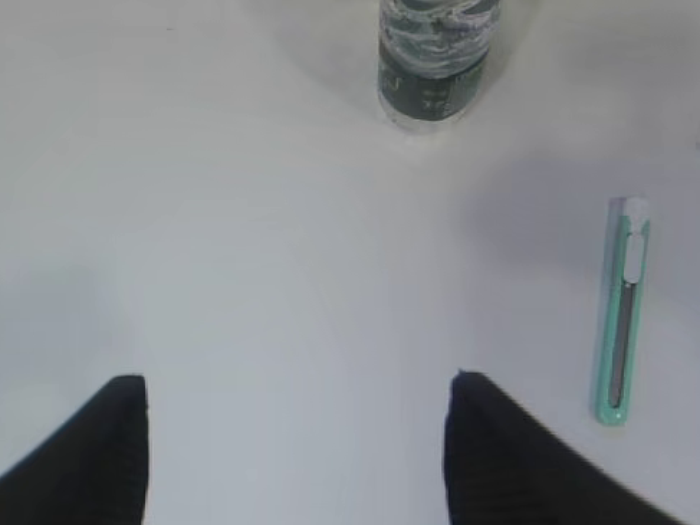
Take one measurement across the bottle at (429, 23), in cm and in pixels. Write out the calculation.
Real span ≈ 5.6 cm
Opposite edges: (379, 22), (496, 25)
Span in pixels = √((496 - 379)² + (25 - 22)²) = 117 px
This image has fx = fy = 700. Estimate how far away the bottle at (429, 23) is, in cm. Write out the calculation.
Depth = focal length × real span / span in pixels = 700 × 5.6 / 117 = 33.5 cm
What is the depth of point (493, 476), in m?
0.096
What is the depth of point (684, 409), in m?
0.383
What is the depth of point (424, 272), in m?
0.419
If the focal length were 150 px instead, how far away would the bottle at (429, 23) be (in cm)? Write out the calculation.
Depth = focal length × real span / span in pixels = 150 × 5.6 / 117 = 7.2 cm
